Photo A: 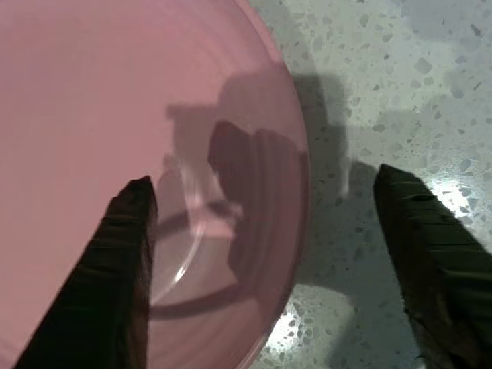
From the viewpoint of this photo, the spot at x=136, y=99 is 18 centimeters away.
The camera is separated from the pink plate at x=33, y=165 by 19 centimeters.
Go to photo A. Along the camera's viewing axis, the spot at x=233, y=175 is 17 centimeters out.
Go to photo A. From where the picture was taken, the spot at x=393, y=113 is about 16 centimeters away.
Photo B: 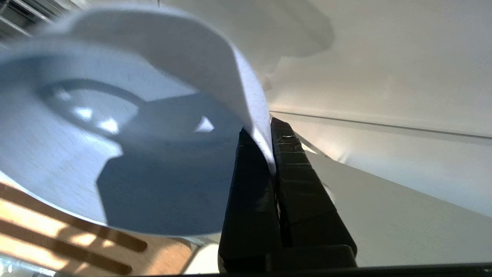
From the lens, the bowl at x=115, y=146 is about 18 centimeters away.
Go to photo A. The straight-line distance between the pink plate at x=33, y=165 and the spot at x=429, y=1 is 17 centimeters.
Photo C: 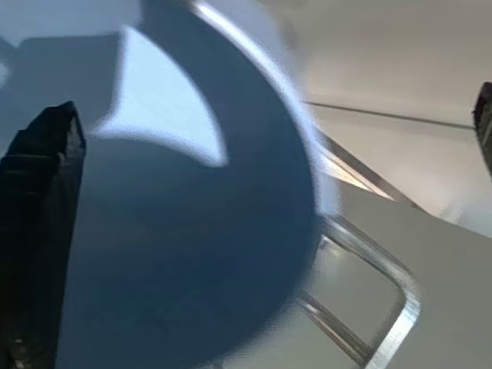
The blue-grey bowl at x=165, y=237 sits 19 centimeters from the camera.
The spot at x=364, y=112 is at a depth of 47 centimeters.
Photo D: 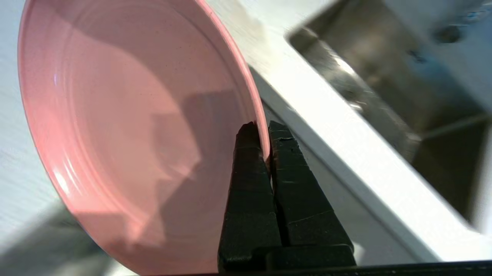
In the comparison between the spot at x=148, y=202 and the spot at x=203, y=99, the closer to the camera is the spot at x=203, y=99.
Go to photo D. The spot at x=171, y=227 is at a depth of 19 centimeters.
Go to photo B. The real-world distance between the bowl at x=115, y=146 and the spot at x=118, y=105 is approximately 3 centimeters.
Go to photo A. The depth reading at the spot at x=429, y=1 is 16 centimeters.
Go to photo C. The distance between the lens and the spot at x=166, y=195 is 19 centimeters.
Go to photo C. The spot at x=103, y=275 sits 18 centimeters from the camera.
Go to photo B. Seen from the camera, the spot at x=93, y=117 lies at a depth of 17 centimeters.
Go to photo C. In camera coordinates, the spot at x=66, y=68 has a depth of 17 centimeters.
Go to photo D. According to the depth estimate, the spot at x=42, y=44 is 18 centimeters from the camera.
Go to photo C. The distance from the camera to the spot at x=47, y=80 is 17 centimeters.
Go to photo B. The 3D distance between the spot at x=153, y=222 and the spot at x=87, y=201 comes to 4 centimeters.
